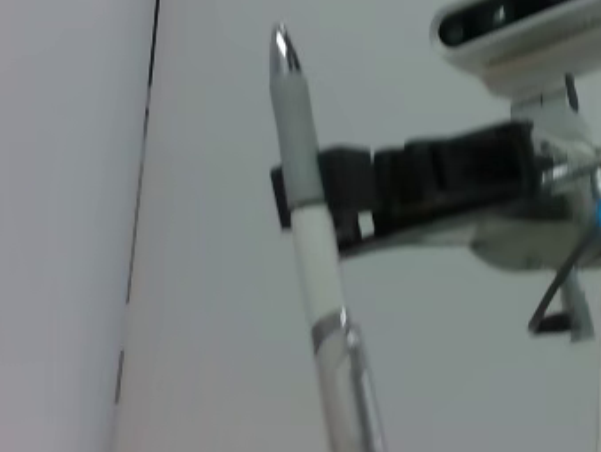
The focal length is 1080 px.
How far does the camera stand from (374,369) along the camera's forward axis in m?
0.88

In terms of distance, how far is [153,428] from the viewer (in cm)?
92.6

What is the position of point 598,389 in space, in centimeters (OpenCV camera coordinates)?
(22.8, 12.5, 82.6)

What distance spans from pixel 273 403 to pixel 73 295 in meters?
0.18

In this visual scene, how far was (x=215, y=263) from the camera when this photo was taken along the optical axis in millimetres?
923

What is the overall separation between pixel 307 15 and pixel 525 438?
15.46 inches

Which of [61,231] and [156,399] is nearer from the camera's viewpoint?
[61,231]

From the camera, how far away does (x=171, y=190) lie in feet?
3.08

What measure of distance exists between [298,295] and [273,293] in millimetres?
21

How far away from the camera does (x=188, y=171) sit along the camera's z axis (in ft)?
3.07

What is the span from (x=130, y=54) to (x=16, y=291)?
9.50 inches

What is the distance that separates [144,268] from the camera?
94.0cm

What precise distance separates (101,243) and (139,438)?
0.559 feet

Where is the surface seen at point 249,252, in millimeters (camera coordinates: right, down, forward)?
(-43, 22, 915)

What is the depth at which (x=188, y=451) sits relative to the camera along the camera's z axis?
915 millimetres

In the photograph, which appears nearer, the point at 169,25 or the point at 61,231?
the point at 61,231

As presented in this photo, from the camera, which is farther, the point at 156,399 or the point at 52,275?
the point at 156,399

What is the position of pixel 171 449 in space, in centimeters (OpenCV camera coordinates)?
(-10.7, 18.5, 91.9)

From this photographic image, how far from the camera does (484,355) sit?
85.2 cm

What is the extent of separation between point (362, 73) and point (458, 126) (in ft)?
0.31

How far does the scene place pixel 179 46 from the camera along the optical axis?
94.7 cm
